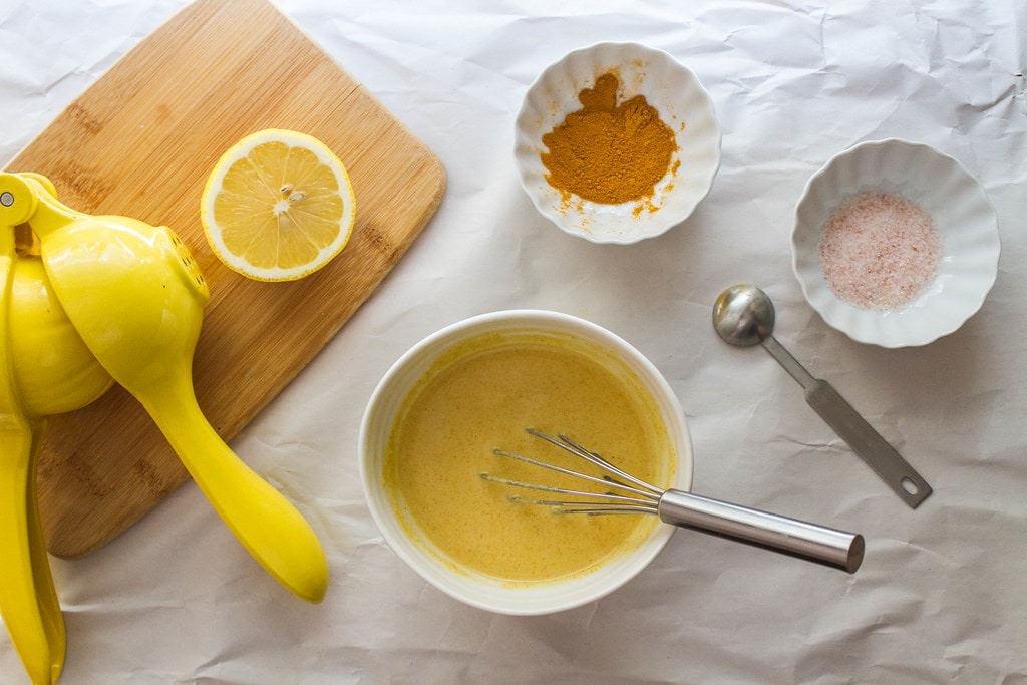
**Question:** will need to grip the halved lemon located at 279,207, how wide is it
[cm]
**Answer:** The true width of the halved lemon located at 279,207 is 6.0 cm.

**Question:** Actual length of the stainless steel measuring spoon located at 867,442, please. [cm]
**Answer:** Tip to tip, the stainless steel measuring spoon located at 867,442 measures about 12.2 cm.

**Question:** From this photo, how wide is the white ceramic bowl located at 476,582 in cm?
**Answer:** The true width of the white ceramic bowl located at 476,582 is 12.5 cm.

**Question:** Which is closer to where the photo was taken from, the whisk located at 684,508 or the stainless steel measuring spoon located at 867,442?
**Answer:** Out of the whisk located at 684,508 and the stainless steel measuring spoon located at 867,442, closest to the camera is the whisk.

